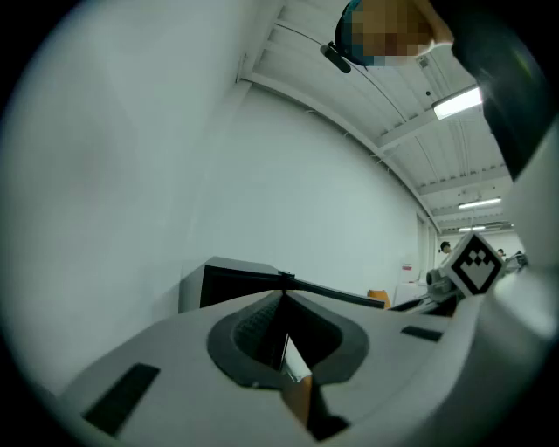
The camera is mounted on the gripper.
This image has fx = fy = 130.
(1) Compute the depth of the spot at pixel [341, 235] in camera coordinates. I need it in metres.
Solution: It's 1.194 m away.
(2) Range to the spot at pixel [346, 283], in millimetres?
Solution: The depth is 1173 mm.
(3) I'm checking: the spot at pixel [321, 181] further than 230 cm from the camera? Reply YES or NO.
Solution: NO
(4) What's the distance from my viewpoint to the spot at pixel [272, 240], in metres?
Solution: About 0.933 m.
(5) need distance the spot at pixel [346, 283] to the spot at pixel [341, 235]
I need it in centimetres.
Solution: 49.3 cm or so.
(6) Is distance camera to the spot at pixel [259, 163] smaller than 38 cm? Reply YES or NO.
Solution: NO
